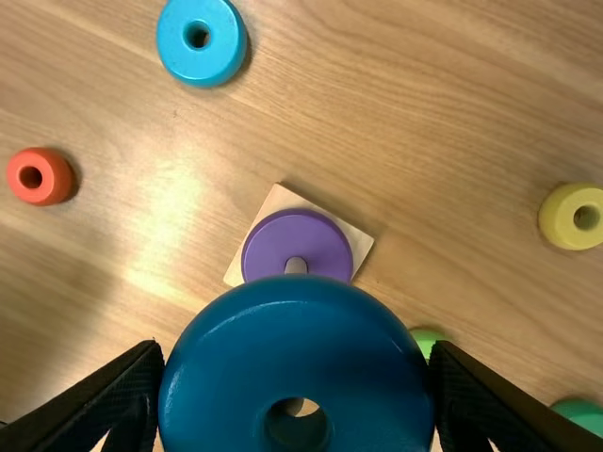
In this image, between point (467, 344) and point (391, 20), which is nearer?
point (391, 20)

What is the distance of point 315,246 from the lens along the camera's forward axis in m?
0.242

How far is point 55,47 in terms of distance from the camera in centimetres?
26.8

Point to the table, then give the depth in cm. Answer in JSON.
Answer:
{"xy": [443, 123], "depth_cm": 26.6}

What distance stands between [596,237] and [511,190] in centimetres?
6.4

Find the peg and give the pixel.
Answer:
(297, 266)

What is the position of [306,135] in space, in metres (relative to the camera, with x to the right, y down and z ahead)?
(0.008, -0.069, 0.271)

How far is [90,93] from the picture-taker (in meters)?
0.272

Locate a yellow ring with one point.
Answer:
(574, 217)

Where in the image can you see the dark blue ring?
[294,353]

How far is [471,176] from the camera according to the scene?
272 mm

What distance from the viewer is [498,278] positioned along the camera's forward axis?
284 mm

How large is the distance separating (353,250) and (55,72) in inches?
10.19

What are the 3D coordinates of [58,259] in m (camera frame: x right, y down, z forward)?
(-0.193, 0.026, 0.296)

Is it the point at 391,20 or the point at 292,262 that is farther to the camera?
the point at 391,20

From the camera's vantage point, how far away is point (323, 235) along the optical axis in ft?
0.792

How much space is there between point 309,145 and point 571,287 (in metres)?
0.233

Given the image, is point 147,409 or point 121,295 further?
point 121,295

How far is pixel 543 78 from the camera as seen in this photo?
0.846 feet

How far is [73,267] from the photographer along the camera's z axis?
29.7 centimetres

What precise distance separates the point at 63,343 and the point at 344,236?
0.840 ft
